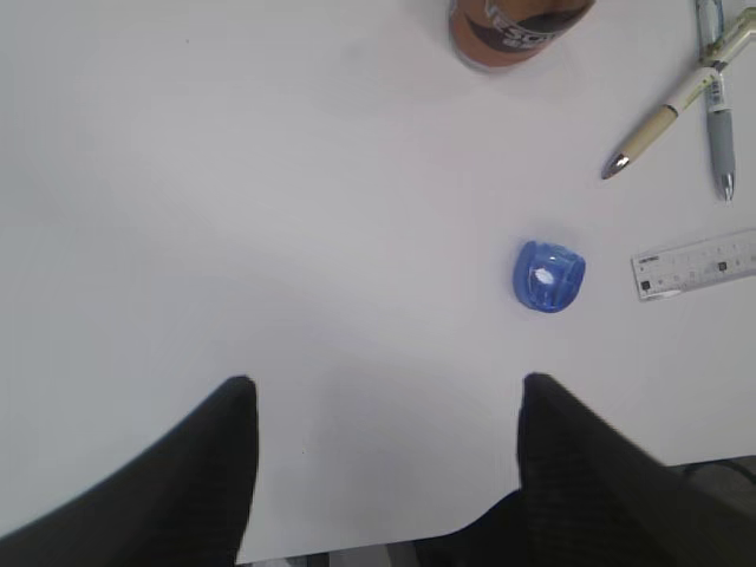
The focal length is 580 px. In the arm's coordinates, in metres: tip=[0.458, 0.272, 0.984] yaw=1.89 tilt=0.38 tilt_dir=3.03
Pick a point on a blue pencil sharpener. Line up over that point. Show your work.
Blue pencil sharpener: pixel (549, 271)
Where the gripper would land: (322, 307)
Gap right in the image ≈ 0.131 m
Gap up in the image ≈ 0.022 m
Image right, in the arm's axes = (cos(yaw), sin(yaw)) = (cos(1.89), sin(1.89)) = (-0.314, 0.949)
Image up, in the arm's axes = (-sin(yaw), cos(yaw)) = (-0.949, -0.314)
Move = gap right × image right + gap up × image up = 0.131 × (-0.314, 0.949) + 0.022 × (-0.949, -0.314) = (-0.062, 0.117) m
Target = tip + move = (0.458, 0.272) + (-0.062, 0.117) = (0.396, 0.389) m
Distance to move = √((-0.062)² + 0.117²) = 0.132 m
Lined up to begin with (within 0.02 m)? 0.132 ≥ 0.02, so no
